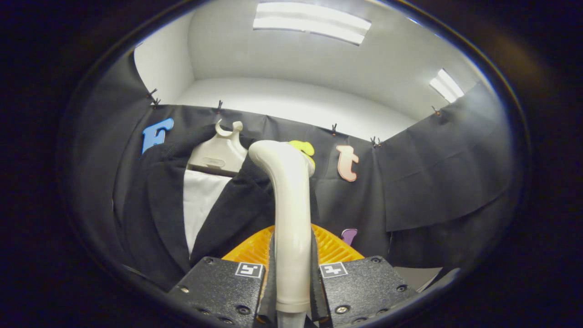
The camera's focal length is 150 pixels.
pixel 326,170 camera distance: 86.5 centimeters.
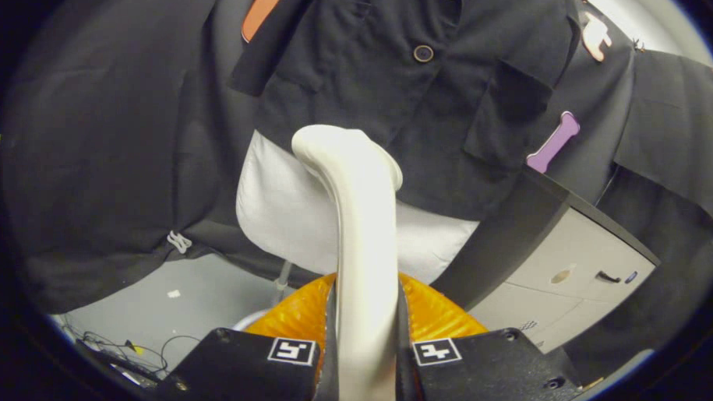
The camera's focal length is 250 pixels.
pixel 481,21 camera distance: 21.4 centimeters.
